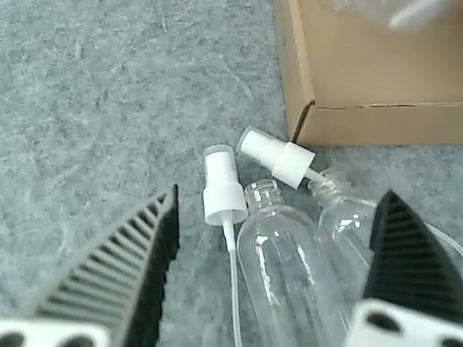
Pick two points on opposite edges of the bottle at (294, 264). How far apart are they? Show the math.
Actual span ≈ 4.5 cm
Edge pixels: (245, 278), (326, 255)
Span in the image = √((326 − 245)² + (278 − 255)²) = 84 px
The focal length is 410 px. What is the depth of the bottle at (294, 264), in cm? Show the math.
Distance from the camera = focal length × actual span ÷ span in the image = 410 × 4.5 ÷ 84 = 22.0 cm
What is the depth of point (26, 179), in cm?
24.0
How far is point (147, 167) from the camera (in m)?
0.243
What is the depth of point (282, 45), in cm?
26.0
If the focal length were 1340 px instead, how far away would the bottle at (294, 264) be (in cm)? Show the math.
Distance from the camera = focal length × actual span ÷ span in the image = 1340 × 4.5 ÷ 84 = 71.8 cm
